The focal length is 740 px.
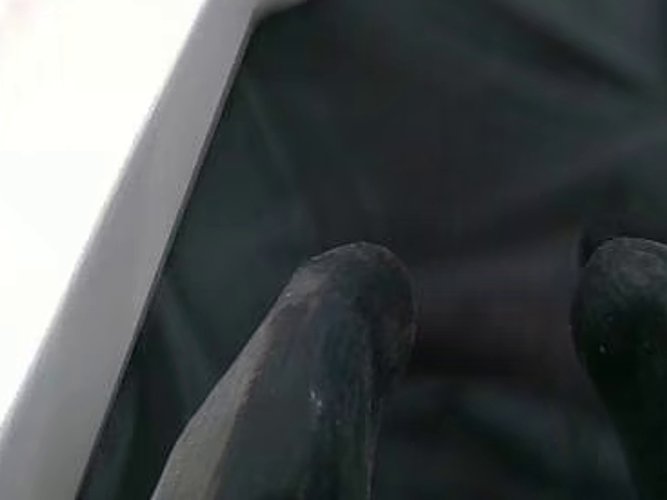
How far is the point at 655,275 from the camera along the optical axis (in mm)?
78

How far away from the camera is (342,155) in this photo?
241 millimetres

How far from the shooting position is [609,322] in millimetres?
82

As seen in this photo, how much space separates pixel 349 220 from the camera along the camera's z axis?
219 millimetres

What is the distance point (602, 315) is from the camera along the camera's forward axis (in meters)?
0.085

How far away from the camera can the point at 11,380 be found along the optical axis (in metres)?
0.136
